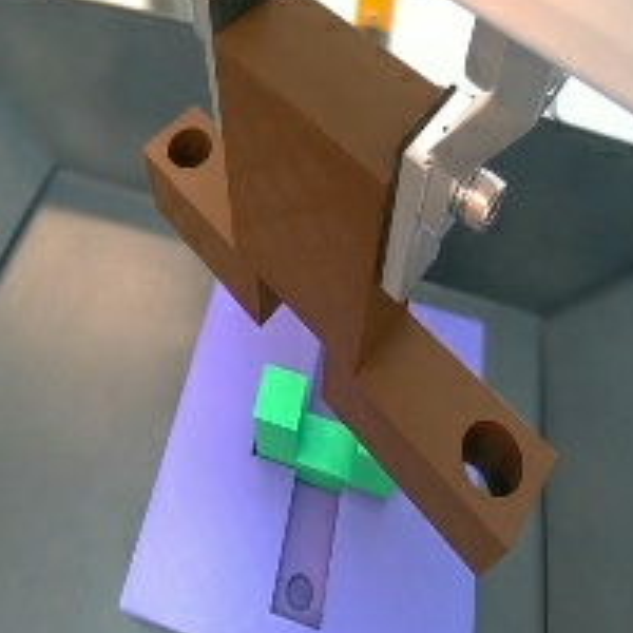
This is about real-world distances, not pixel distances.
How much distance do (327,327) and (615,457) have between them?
13.08 inches

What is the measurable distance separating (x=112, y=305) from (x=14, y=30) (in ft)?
0.693

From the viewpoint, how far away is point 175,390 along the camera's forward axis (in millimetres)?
441

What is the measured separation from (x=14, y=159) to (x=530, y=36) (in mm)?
557

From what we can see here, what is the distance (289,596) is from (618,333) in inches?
12.46

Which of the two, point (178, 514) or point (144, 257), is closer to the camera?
point (178, 514)

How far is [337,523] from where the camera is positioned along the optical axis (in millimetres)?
355

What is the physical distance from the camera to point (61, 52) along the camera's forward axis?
436 mm

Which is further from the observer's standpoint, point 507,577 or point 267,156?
point 507,577

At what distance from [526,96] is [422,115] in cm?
3.3

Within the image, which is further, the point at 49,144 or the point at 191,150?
the point at 49,144

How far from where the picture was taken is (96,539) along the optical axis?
1.274 feet

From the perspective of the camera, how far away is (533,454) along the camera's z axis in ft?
0.528

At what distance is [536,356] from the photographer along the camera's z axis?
0.481m

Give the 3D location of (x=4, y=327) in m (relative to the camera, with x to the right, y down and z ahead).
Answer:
(-0.296, 0.008, 0.452)

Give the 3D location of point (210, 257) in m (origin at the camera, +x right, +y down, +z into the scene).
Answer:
(-0.047, -0.019, 0.214)

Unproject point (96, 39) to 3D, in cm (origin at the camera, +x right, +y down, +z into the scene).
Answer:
(-19.7, -18.6, 42.2)

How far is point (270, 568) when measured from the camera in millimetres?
340

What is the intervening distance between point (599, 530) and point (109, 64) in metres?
0.500

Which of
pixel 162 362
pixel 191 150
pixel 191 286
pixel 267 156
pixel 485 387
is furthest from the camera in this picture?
pixel 191 286

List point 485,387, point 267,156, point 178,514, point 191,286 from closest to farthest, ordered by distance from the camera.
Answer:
point 267,156 < point 485,387 < point 178,514 < point 191,286

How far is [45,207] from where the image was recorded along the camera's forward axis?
0.509 meters

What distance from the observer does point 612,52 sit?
0.062 metres
